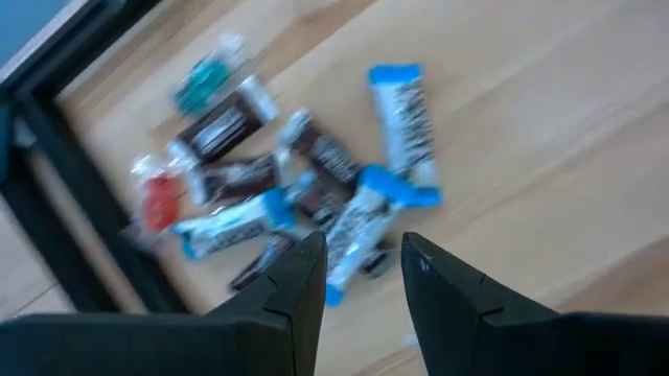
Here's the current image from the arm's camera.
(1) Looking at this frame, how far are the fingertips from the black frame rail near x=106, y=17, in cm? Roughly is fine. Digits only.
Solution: 26
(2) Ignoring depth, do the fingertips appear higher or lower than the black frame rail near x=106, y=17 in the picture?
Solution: lower
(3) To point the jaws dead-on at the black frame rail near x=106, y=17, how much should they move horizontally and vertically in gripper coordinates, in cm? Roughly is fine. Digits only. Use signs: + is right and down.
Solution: (-18, -9)
